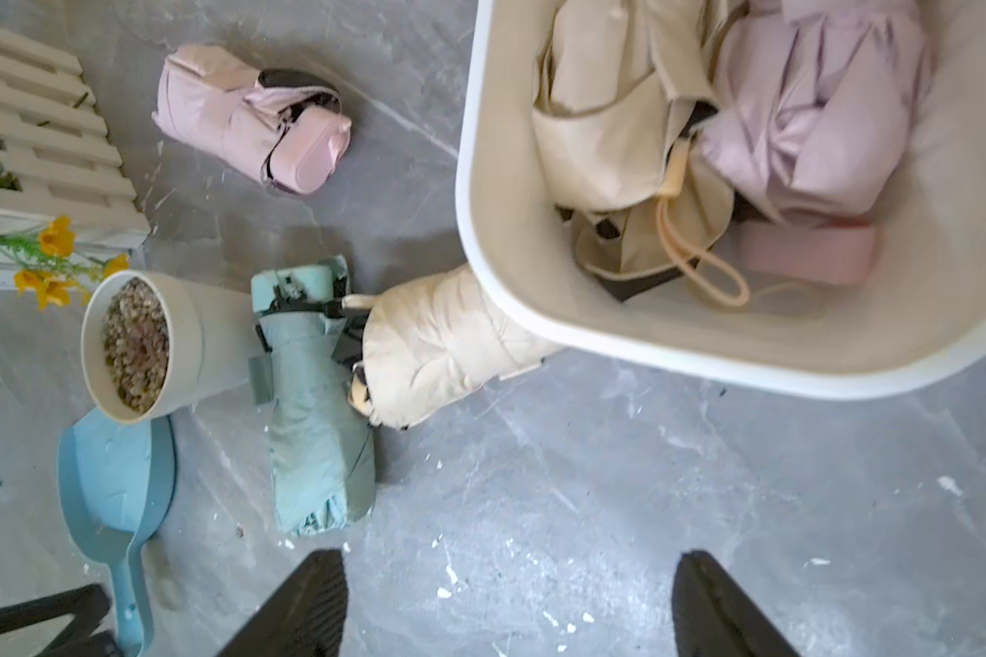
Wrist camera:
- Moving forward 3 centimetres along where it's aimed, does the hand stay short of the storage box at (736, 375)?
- Yes.
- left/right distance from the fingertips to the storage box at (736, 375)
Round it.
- That's 7 centimetres right.
